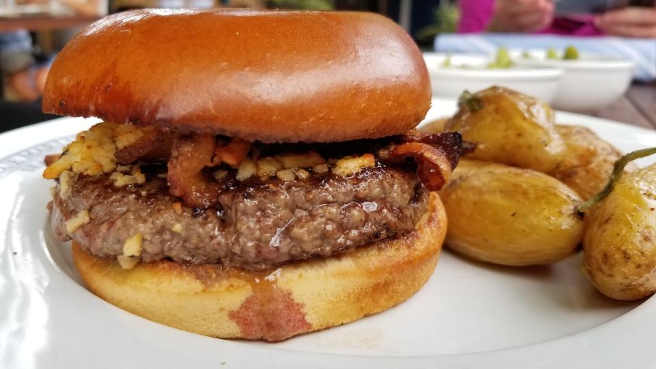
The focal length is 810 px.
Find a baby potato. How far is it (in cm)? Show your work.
Location: (511, 215)
Edges: (441, 197), (582, 231)
Span in the image = sqrt((582 - 441)^2 + (231 - 197)^2) = 145 px
Actual span ≈ 5.1 cm
Depth = focal length * actual span / span in the image = 810 * 5.1 / 145 = 28.5 cm
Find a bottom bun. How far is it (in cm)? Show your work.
Location: (272, 289)
Edges: (97, 294), (433, 270)
Span in the image = sqrt((433 - 97)^2 + (294 - 270)^2) = 337 px
Actual span ≈ 10.1 cm
Depth = focal length * actual span / span in the image = 810 * 10.1 / 337 = 24.3 cm
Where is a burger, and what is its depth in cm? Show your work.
Location: (248, 167)
Edges: (50, 160), (439, 187)
Span in the image = sqrt((439 - 50)^2 + (187 - 160)^2) = 390 px
Actual span ≈ 11.5 cm
Depth = focal length * actual span / span in the image = 810 * 11.5 / 390 = 23.9 cm
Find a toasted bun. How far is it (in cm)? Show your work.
Location: (245, 75)
Edges: (51, 70), (428, 80)
Span in the image = sqrt((428 - 51)^2 + (80 - 70)^2) = 377 px
Actual span ≈ 10.7 cm
Depth = focal length * actual span / span in the image = 810 * 10.7 / 377 = 23.0 cm
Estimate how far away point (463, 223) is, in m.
0.294
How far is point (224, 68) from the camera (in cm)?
22.2
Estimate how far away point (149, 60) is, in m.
0.225
